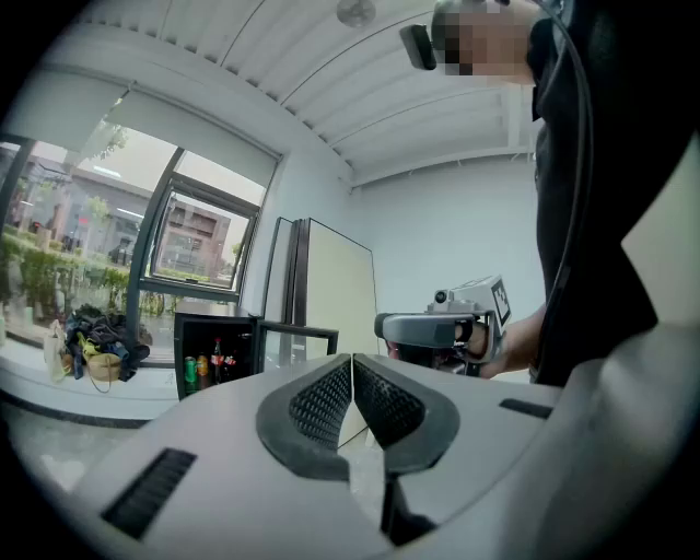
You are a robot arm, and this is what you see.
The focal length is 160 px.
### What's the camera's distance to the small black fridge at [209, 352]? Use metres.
The small black fridge at [209, 352] is at a depth of 0.66 m.

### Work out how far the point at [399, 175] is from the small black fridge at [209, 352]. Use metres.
The distance separating the point at [399, 175] and the small black fridge at [209, 352] is roughly 2.34 m.

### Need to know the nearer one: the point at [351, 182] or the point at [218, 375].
Measured from the camera, the closer of the point at [351, 182] and the point at [218, 375] is the point at [218, 375].

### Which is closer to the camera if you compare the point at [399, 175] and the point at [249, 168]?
In this photo, of the point at [399, 175] and the point at [249, 168], the one closer to the camera is the point at [249, 168].

